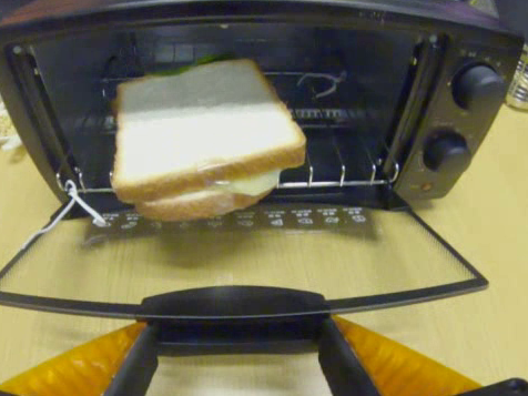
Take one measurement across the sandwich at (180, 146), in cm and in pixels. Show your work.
Real span ≈ 11.0 cm
Edges: (113, 161), (295, 122)
Span in pixels = √((295 - 113)² + (161 - 122)²) = 186 px
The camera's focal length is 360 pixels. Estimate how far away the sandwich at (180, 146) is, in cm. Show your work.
Distance = focal length × real span / span in pixels = 360 × 11.0 / 186 = 21.3 cm
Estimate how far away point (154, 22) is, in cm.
15.7
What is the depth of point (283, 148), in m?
0.20
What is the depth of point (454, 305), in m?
0.23
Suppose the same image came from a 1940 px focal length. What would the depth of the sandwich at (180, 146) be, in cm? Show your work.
Distance = focal length × real span / span in pixels = 1940 × 11.0 / 186 = 114.7 cm
